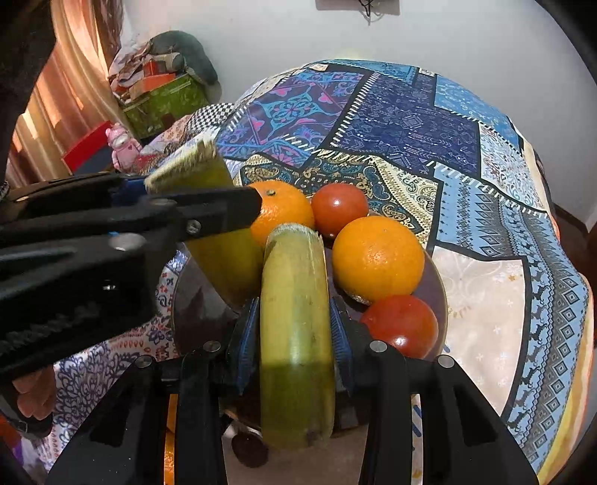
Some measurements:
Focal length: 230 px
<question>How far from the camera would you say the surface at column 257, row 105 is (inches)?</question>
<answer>14.1 inches</answer>
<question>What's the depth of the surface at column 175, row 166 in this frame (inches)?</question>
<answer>3.1 inches</answer>
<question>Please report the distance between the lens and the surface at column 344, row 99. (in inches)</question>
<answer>12.5 inches</answer>
